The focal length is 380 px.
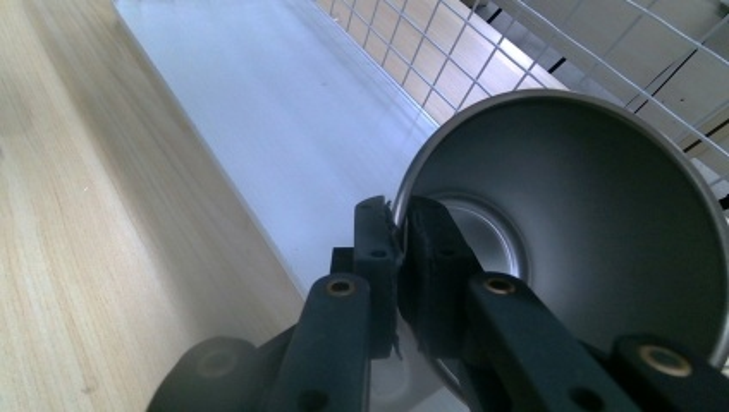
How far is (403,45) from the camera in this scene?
345 mm

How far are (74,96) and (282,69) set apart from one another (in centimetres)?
13.0

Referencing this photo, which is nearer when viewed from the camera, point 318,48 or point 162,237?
point 162,237

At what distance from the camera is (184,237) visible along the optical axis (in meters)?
0.20

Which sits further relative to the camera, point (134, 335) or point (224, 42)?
point (224, 42)

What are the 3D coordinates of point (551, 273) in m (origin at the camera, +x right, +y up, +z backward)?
(0.085, -0.031, -0.169)

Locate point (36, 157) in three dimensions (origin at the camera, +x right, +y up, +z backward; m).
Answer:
(-0.176, 0.026, -0.199)

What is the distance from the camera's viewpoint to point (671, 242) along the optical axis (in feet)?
0.38

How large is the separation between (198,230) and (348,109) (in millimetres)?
129

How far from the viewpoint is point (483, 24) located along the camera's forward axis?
411 millimetres

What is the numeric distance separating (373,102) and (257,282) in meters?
0.15

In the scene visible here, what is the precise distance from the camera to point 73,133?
0.698 ft

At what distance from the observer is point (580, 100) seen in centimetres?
11.9

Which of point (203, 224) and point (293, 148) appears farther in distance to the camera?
point (293, 148)

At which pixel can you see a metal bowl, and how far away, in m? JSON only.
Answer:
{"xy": [583, 213], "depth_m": 0.154}

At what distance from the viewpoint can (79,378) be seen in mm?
151

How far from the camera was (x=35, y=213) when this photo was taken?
18.2 cm

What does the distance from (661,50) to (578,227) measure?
5.644ft
